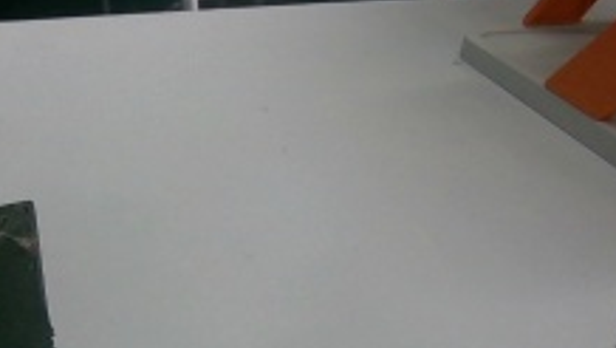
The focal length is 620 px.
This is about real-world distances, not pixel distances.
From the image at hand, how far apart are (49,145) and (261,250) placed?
0.373 feet

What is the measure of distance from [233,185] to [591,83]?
0.159 m

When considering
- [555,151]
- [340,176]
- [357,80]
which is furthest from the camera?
[357,80]

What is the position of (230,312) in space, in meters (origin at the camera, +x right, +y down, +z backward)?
(-0.023, 0.041, -0.181)

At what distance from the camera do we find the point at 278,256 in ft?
0.667

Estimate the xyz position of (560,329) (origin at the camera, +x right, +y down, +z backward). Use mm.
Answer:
(74, 46, -182)

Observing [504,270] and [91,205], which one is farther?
[91,205]

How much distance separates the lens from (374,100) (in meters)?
0.305

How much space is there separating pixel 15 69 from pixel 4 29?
0.067m

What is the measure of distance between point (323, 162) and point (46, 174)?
111mm

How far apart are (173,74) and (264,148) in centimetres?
8.9

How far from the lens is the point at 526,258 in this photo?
0.684 feet

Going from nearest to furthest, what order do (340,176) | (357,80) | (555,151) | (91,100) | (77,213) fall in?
1. (77,213)
2. (340,176)
3. (555,151)
4. (91,100)
5. (357,80)

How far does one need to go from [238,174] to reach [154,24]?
185 mm

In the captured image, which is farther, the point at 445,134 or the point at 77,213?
the point at 445,134

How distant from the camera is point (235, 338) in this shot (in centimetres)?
17.2

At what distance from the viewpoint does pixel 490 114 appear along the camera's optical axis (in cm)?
29.8

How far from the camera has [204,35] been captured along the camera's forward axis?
37.4 centimetres

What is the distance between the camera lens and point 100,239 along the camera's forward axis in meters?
0.207

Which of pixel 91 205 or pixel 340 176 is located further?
pixel 340 176

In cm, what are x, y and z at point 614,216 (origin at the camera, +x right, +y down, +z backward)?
(11.3, 1.6, -23.1)

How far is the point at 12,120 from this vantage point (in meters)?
0.275

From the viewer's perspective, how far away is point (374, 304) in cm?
18.7
